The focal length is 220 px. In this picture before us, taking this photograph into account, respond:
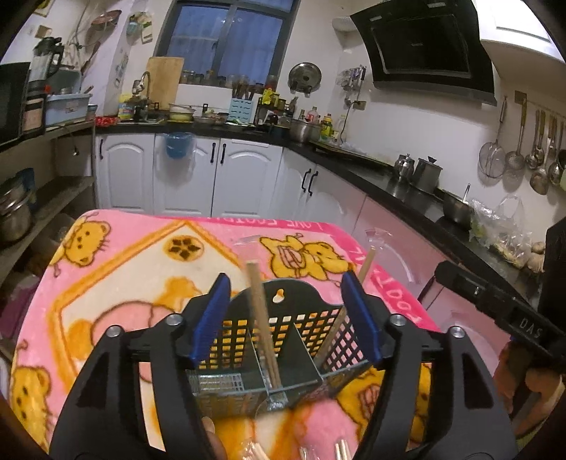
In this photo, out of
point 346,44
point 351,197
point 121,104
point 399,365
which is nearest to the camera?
point 399,365

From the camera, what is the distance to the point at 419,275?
1.584 ft

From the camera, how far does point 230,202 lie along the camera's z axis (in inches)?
56.59

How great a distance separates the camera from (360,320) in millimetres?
90

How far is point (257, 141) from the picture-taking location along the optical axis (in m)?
1.29

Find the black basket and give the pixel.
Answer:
[283,340]

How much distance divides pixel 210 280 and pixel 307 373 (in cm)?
25.6

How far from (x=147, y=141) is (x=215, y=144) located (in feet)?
1.41

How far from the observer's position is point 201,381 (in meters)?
0.20

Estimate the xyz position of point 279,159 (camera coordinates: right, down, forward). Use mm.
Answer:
(-24, -430, 1385)

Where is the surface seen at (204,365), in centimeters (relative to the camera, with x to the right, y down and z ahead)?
(-9.4, 16.9, 21.1)

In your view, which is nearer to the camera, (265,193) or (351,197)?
(351,197)

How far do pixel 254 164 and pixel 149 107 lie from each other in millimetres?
1026

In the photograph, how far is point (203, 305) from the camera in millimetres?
89

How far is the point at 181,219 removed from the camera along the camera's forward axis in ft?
1.74

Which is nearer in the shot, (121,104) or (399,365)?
(399,365)

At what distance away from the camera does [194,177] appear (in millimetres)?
1266

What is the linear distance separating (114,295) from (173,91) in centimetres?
169.3

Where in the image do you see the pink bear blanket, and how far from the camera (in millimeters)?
(141, 255), 373 millimeters
